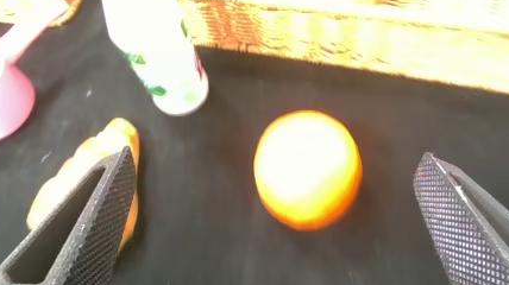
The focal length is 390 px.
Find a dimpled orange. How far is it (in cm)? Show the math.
Location: (308, 162)
Edges: (292, 112), (323, 226)
Size in the image = sqrt((323 - 292)**2 + (226 - 112)**2) = 118 px
Physical size ~ 7.7 cm
Distance = focal length * physical size / size in the image = 390 * 7.7 / 118 = 25.4 cm
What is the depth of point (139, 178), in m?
0.33
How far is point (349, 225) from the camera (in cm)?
28.3
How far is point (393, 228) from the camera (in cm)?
27.7
